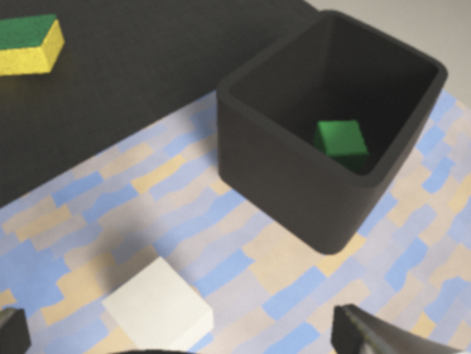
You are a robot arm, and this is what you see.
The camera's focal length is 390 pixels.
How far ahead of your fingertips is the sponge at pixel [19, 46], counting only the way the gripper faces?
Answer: 25.6 cm
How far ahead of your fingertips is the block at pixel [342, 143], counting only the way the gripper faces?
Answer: 16.0 cm
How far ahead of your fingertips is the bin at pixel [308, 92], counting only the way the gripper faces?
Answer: 23.7 cm
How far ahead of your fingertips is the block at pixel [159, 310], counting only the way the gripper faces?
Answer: 6.9 cm
